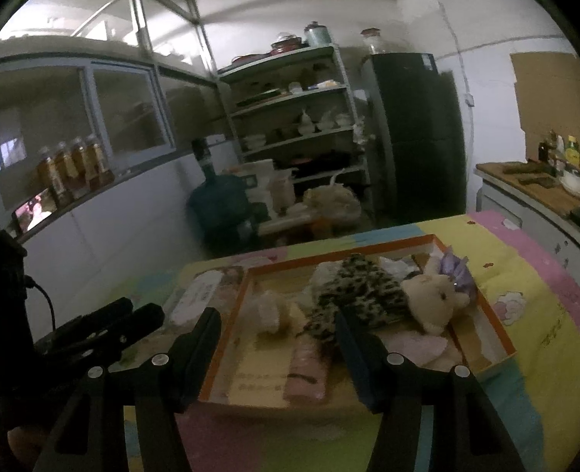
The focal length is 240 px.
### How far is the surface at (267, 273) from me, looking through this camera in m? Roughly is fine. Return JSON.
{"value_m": 0.37}

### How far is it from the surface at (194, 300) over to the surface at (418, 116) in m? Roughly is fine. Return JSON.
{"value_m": 1.86}

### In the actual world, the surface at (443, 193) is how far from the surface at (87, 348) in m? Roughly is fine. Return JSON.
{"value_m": 2.19}

